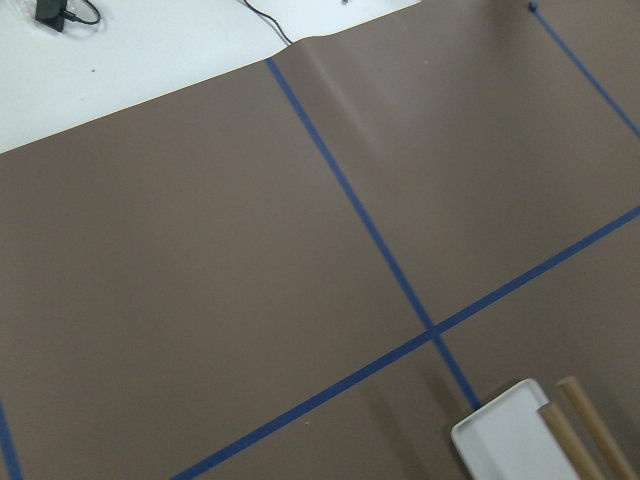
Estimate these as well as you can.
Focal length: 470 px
> Distance, the point at (418,195) to the point at (161,374), in m?
Best guess: 0.343 m.
> Distance of the point at (541,370) from the lens, in m?
The point at (541,370) sits about 0.493 m away.
> Let me know whether the point at (161,374) is farther from the camera than 0.9 m.
Nope.
> Is it the point at (310,33) or the point at (177,96) that's closer to the camera?
The point at (177,96) is closest.
> How far is the point at (418,195) from me, looking through this camera, in m?
I'd estimate 0.554 m.
> What is the distance between the camera and the point at (348,432), in m?
The camera is 0.450 m from the point at (348,432).
> Find the depth of the point at (168,177). I need it in m.
The camera is 0.526 m from the point at (168,177).
> So how far is the point at (348,432) from the point at (168,177), in m?
roughly 0.334 m
